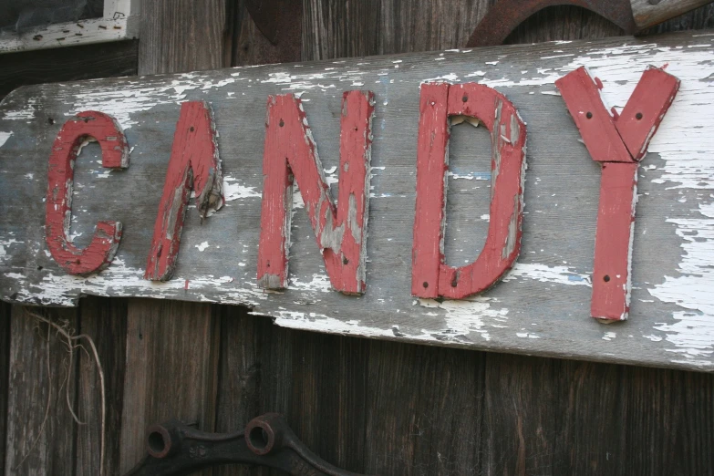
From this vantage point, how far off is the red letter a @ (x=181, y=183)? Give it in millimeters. 1590 mm
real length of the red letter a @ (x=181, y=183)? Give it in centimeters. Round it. 26 cm
